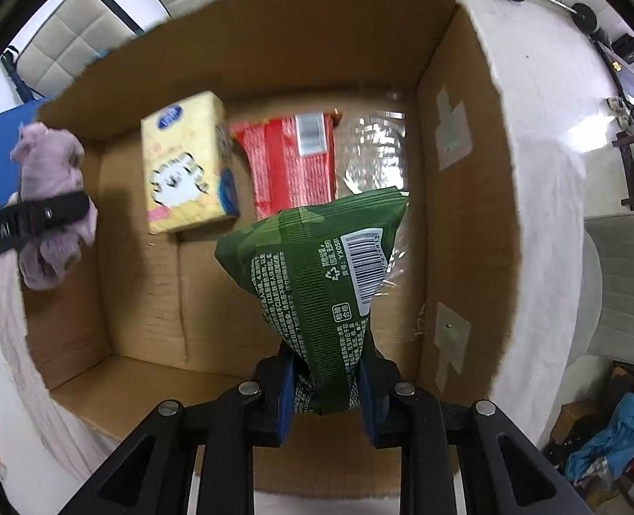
Could you work out the distance between pixel (177, 268) and pixel (377, 373)? In mm, please. No need to be exact. Don't use digits.
One hundred eighty-seven millimetres.
Could you work out the distance between pixel (431, 140) and pixel (427, 366)? In mm, please. No need to be exact. Don't use digits.
One hundred fifty-three millimetres.
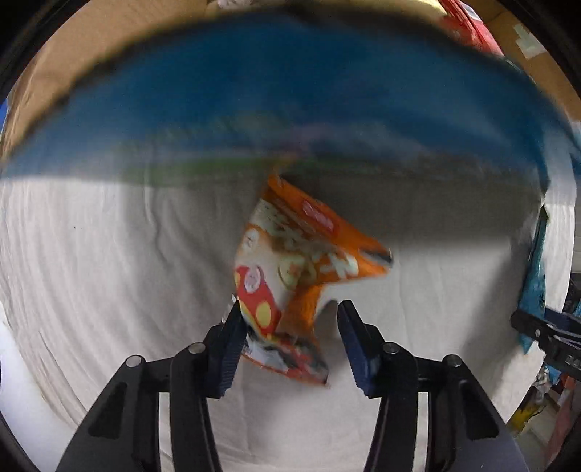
Could you work out the distance between pixel (414, 279) and pixel (118, 313)? In mm, please. No need to be exact. Don't use digits.
One hundred ninety-six millimetres.
Could you work out the distance between pixel (324, 339) and pixel (355, 285)? In mm, please. No need to be exact. Don't use digits.
Thirty-six millimetres.
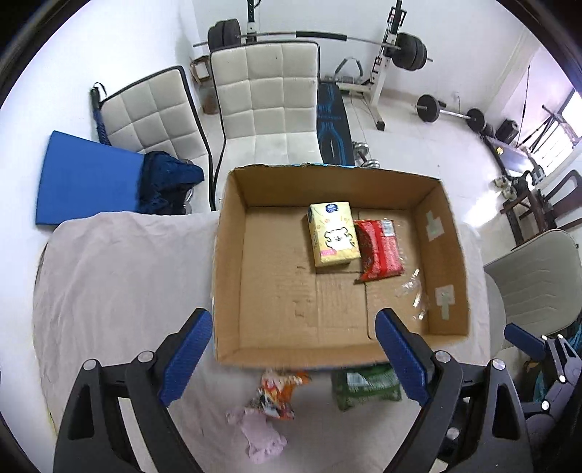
Could you work out the distance between pixel (155, 308) and pixel (318, 219)? In mm, please. No need to be exact. Don't use digits.
Three hundred seven millimetres.
Could you work out the distance between pixel (289, 92) and pixel (351, 372)? In mm, please. No need to be exact. Don't use digits.
Eight hundred sixty-five millimetres.
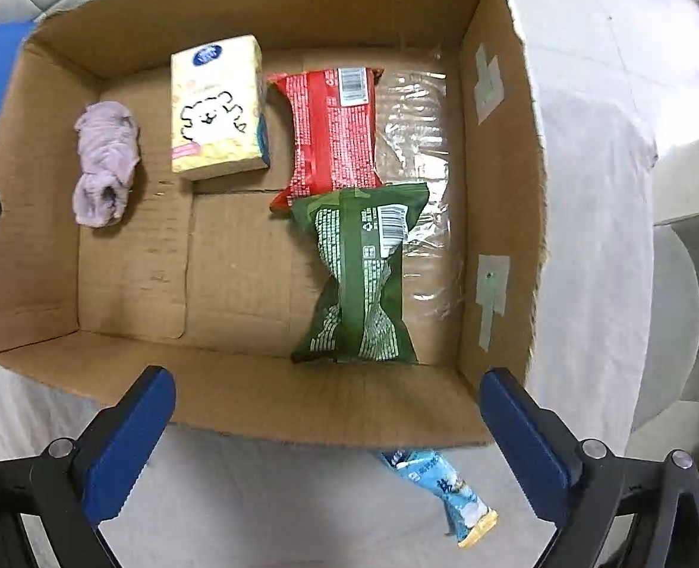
Could you work out the distance between pixel (460, 211) and pixel (283, 493)? In mm, please. No need to be exact. Don't use digits.
Two hundred forty-nine millimetres.
Could you work out the distance between pixel (361, 3) and pixel (612, 130)? In mm, please. No need to be exact. Don't use digits.
Two hundred twenty-seven millimetres.
